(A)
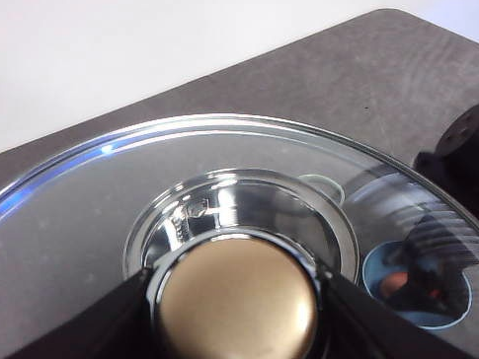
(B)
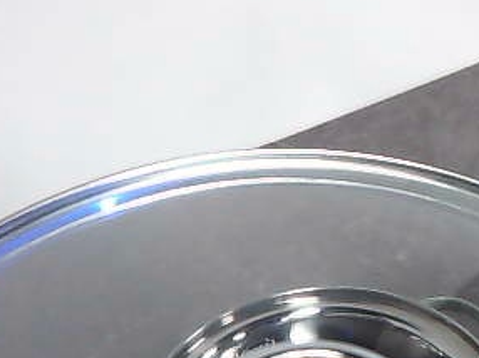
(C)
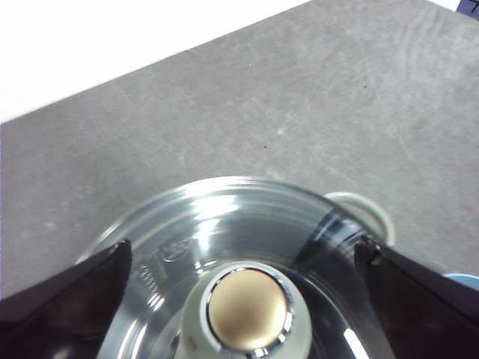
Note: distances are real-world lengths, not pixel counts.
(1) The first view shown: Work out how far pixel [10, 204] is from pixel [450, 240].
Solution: 17.4 cm or so.
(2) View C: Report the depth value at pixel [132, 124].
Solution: I'd estimate 52.4 cm.
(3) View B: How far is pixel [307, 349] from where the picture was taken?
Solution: Around 10.8 cm.
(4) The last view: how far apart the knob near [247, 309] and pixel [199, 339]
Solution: 2.7 cm or so.
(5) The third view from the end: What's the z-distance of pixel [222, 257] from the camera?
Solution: I'd estimate 10.5 cm.
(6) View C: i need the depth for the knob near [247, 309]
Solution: Approximately 16.9 cm.
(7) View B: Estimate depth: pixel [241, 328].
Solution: Looks like 18.1 cm.
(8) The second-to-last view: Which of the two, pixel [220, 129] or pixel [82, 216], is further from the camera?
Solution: Pixel [220, 129], by depth.
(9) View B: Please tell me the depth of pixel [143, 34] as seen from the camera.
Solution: Looks like 85.8 cm.
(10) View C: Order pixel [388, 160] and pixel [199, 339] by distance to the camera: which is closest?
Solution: It looks like pixel [199, 339] is nearer.
